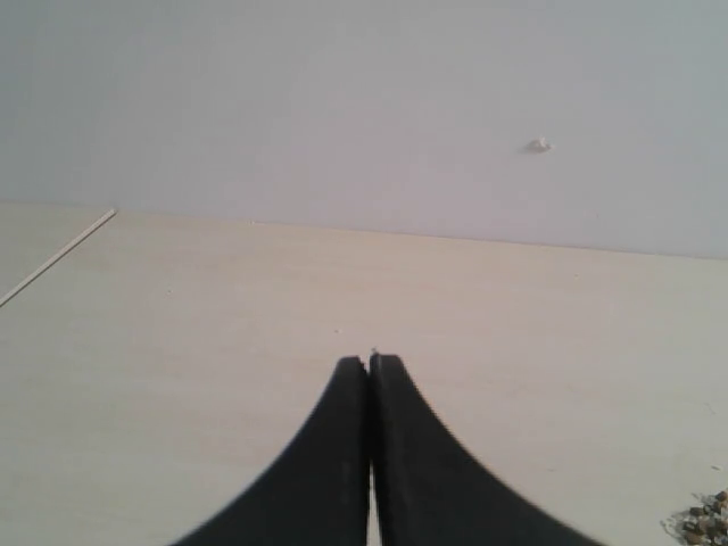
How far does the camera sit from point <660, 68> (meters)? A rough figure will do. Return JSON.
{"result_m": 0.58}

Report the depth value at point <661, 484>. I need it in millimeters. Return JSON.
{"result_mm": 372}

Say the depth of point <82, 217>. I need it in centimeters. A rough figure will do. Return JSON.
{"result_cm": 71}

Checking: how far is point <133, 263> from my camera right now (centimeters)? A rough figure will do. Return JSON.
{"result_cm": 61}

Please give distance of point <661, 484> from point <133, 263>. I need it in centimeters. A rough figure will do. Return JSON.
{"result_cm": 52}

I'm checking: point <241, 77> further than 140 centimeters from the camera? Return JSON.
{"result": false}

